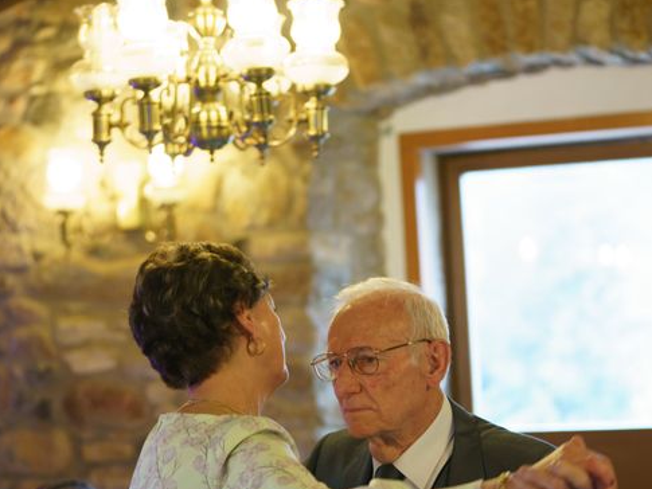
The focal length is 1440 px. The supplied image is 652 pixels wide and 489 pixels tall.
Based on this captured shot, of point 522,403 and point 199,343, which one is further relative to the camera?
point 522,403

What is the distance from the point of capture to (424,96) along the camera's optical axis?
5345 mm

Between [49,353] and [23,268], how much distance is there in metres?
0.35

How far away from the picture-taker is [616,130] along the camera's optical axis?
5577 mm

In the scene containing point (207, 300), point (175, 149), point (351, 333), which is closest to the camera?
point (207, 300)

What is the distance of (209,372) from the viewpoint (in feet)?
7.39

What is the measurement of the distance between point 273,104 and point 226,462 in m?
1.94

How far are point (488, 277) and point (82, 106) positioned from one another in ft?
6.03

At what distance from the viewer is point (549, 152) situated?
19.4 ft

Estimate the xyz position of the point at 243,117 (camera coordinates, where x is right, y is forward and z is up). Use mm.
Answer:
(-243, 4261, 376)

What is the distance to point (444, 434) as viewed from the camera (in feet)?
9.01

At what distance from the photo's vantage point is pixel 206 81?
13.0ft

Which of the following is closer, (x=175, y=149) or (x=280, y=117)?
(x=175, y=149)

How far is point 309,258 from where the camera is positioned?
5176 mm

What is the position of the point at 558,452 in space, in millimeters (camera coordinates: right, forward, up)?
(333, 2070, -298)

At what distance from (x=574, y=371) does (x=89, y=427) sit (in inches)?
78.7

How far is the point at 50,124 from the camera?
18.2 feet

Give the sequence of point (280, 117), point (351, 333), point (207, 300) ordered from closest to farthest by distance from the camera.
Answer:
point (207, 300), point (351, 333), point (280, 117)

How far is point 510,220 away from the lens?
6028 millimetres

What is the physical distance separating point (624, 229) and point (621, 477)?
1001 millimetres

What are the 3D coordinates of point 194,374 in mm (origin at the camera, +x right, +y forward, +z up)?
(-206, 2251, -203)

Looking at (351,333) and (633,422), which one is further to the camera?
(633,422)

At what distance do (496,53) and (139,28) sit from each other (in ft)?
5.51
